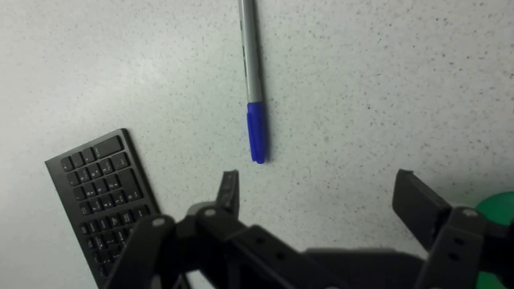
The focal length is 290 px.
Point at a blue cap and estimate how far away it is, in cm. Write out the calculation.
Pixel: (255, 106)
Edge pixels: (255, 102), (257, 163)
Apparent size = sqrt((257 - 255)^2 + (163 - 102)^2) = 61 px
Real size ≈ 5.0 cm
Distance = focal length * real size / apparent size = 290 * 5.0 / 61 = 23.8 cm
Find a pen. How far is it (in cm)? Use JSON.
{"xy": [247, 21], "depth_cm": 22.4}
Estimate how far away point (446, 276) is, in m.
0.07
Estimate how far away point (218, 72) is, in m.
0.25
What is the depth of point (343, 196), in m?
0.23
